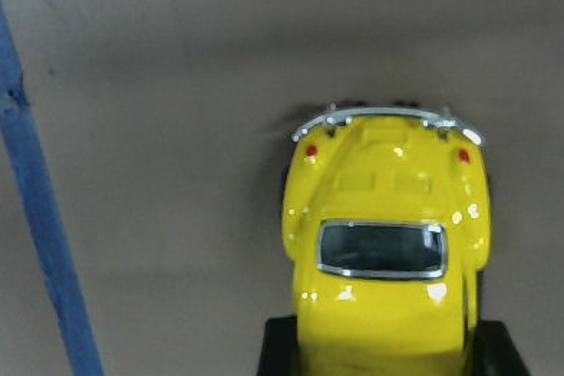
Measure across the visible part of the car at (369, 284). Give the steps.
True size ~ 3.9 cm
Endpoints: (293, 284), (478, 284)
Size in pixels = 478 - 293 = 185 px
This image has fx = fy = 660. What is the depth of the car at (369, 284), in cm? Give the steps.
Distance = focal length * true size / size in pixels = 660 * 3.9 / 185 = 13.9 cm
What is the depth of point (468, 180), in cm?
14.0
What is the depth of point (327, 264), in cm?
13.4
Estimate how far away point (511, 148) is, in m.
0.152
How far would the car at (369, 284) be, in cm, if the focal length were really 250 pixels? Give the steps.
Distance = focal length * true size / size in pixels = 250 * 3.9 / 185 = 5.3 cm
